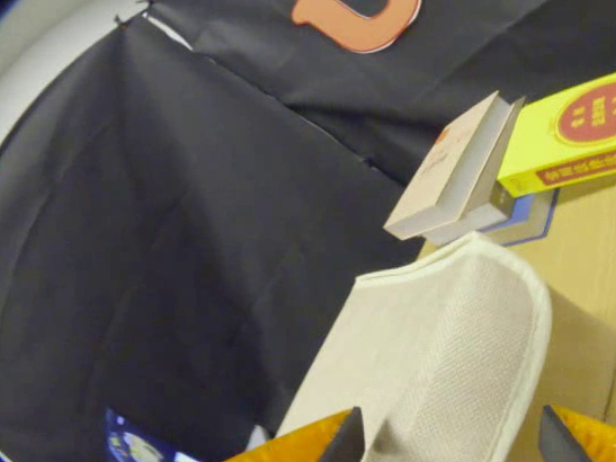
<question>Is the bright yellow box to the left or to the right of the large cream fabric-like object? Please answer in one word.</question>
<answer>Right</answer>
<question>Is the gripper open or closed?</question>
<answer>The gripper is open.</answer>
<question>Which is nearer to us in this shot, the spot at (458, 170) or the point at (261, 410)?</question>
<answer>the spot at (458, 170)</answer>
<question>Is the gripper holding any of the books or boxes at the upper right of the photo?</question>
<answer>No, the gripper is not holding any of them.</answer>
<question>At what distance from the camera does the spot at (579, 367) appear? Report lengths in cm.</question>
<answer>about 14.3 cm</answer>
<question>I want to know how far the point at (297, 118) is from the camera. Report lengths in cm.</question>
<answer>about 109.2 cm</answer>
